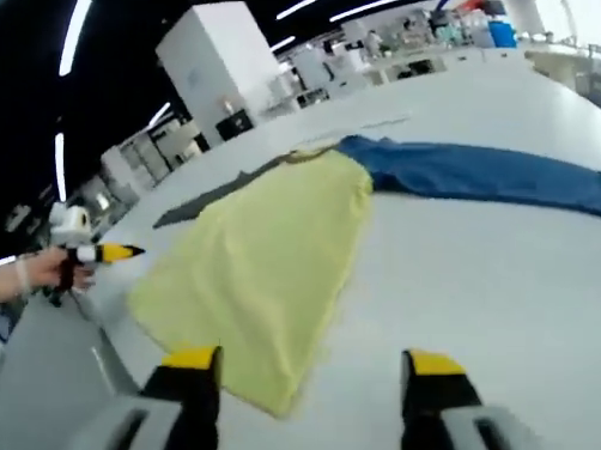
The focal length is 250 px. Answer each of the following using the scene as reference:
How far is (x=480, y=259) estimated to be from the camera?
0.14 m

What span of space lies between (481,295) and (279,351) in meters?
0.14

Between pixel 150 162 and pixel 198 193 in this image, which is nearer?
pixel 198 193

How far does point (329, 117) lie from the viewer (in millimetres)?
706

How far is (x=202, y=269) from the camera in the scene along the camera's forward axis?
0.978 ft

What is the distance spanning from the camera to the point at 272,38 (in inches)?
197.43

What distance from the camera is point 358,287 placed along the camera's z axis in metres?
0.18

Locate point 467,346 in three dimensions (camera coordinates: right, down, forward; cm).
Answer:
(9.3, 6.8, 10.6)

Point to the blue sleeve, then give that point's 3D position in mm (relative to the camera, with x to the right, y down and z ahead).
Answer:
(487, 176), at (196, -53, 208)

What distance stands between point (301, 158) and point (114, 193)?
6.27 metres

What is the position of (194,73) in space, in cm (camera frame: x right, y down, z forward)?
(-140.8, -200.6, 267.4)

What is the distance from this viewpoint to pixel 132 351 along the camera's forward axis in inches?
9.67

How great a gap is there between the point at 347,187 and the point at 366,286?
140mm

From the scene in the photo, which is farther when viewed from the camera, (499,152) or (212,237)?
(212,237)

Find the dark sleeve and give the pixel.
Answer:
(207, 200)

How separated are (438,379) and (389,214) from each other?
185 millimetres

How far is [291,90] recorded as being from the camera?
2.56 m

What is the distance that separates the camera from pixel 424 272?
0.526 feet
